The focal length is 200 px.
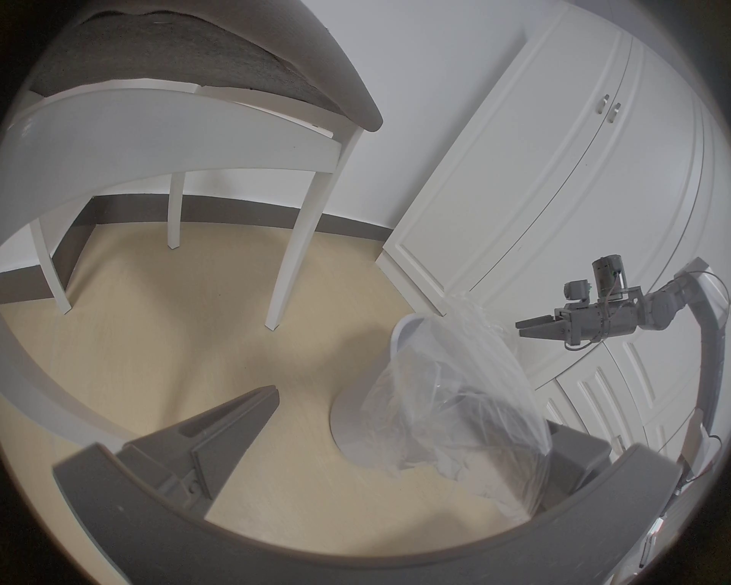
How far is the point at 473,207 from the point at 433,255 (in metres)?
0.221

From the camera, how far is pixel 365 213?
95.7 cm

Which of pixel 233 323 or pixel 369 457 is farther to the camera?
pixel 233 323

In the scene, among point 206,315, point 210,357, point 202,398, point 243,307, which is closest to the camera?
point 202,398

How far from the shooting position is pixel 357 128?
19.7 cm

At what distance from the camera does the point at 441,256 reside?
2.232 ft

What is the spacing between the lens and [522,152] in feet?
1.401

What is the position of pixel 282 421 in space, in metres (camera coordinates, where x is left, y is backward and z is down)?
(0.150, -0.302, 0.232)

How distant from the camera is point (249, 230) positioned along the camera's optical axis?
2.020ft

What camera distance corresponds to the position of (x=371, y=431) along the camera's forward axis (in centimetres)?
23.6

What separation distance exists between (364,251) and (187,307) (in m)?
0.764

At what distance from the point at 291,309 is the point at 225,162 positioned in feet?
1.426

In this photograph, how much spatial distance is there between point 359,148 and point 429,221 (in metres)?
0.389

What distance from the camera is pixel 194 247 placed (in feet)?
1.436

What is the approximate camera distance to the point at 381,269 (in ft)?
2.948

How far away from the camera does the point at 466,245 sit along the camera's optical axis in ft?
2.006

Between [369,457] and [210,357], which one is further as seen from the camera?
[210,357]

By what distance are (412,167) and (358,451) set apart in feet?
3.564

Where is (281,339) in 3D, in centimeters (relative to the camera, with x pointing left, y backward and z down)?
(18.8, -41.9, 10.4)

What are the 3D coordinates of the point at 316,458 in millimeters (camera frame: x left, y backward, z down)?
(87, -283, 297)

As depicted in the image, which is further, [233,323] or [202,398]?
[233,323]

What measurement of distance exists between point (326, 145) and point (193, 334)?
1.326 ft

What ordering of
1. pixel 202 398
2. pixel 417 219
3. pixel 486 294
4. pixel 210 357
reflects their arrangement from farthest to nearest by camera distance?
pixel 417 219
pixel 486 294
pixel 210 357
pixel 202 398
